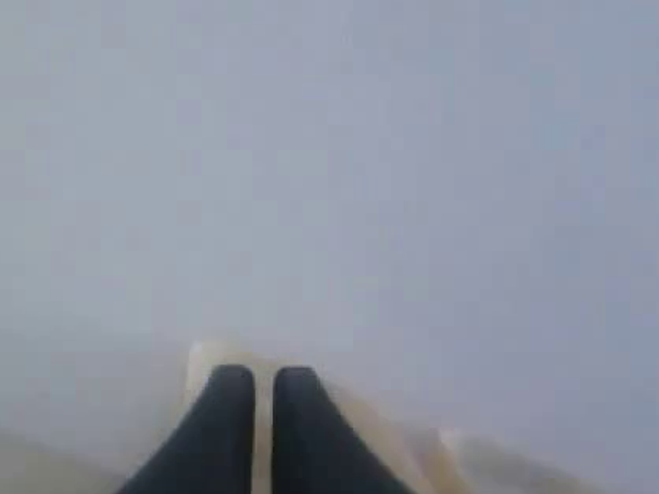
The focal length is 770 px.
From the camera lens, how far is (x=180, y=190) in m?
0.624

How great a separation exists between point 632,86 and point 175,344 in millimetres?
420

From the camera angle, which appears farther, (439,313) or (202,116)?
(439,313)

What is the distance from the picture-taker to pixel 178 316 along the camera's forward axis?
2.205 ft

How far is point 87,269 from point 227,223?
131mm

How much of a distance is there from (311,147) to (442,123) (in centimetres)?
10.1

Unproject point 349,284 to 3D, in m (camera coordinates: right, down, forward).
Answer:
(0.017, 0.032, 0.666)

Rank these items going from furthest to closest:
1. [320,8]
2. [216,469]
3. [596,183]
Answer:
[596,183] > [320,8] > [216,469]

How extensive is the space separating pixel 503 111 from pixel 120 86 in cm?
29.1

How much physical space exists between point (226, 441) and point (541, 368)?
0.645 m

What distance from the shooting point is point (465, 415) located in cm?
71.2

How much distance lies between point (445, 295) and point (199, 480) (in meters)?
0.600

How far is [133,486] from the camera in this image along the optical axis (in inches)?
3.02

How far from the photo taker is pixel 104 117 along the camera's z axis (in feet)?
1.957

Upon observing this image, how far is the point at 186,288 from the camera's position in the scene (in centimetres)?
66.4

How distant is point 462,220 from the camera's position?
2.091ft

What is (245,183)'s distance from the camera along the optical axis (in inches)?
24.47

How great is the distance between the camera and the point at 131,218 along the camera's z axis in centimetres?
64.0

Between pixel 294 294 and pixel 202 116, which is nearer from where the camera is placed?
pixel 202 116

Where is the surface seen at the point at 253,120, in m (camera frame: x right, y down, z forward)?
(-0.059, -0.098, 0.598)

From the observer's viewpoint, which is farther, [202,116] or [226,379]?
[202,116]

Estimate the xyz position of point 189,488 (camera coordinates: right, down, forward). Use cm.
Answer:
(-1.4, 2.4, 7.8)

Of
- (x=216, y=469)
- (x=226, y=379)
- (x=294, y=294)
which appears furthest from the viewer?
(x=294, y=294)
